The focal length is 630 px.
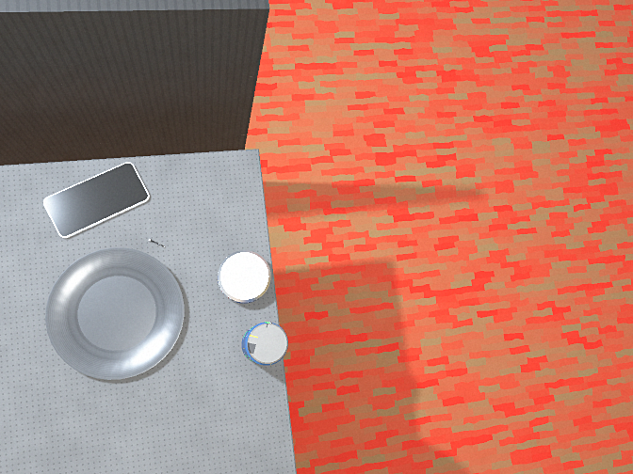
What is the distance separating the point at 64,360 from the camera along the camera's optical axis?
97.5cm

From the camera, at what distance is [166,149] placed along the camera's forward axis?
4.699ft

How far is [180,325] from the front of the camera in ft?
3.318

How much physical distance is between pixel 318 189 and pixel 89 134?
30.24 inches

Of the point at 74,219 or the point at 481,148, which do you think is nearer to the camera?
the point at 74,219

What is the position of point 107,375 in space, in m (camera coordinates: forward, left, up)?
(0.982, 0.320, -0.213)

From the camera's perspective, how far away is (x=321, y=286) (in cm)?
184.7

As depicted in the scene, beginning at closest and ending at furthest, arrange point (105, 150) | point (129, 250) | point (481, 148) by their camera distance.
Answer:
point (129, 250) → point (105, 150) → point (481, 148)

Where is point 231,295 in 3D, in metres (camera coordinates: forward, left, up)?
(1.013, 0.136, -0.094)

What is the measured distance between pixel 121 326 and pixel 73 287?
9.7 cm

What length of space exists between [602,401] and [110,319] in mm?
1575

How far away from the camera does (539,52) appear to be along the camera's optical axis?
6.922 ft

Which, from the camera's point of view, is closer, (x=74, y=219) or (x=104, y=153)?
(x=74, y=219)

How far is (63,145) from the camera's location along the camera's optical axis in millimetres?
1330

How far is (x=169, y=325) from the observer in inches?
39.85

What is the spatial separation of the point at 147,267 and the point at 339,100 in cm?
110.4

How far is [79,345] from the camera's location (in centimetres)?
98.8
